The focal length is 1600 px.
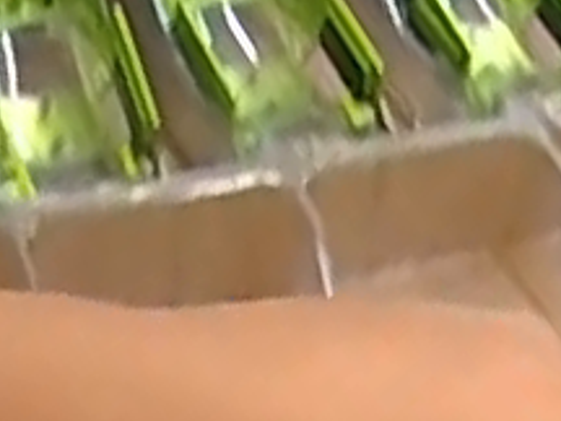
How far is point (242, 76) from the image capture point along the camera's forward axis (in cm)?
56.0

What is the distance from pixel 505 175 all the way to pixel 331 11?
0.296 feet

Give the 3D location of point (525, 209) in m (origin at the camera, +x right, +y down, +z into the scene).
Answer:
(0.076, 0.000, 0.499)

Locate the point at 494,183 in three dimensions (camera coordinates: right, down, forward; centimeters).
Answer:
(6.6, -0.8, 49.0)

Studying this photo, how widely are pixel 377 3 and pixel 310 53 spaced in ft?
0.126

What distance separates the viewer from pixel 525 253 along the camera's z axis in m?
0.505

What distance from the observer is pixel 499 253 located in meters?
0.504

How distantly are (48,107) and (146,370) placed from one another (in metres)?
0.298

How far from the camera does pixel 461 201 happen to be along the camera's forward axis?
49.1 centimetres

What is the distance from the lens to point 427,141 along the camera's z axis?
47.2 cm

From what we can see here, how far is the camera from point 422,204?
19.11 inches

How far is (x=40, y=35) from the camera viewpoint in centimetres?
55.1

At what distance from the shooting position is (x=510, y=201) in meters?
0.496

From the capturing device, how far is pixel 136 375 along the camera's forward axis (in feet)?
0.793

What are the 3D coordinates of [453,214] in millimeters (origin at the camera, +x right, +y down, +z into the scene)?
(53, 1, 493)
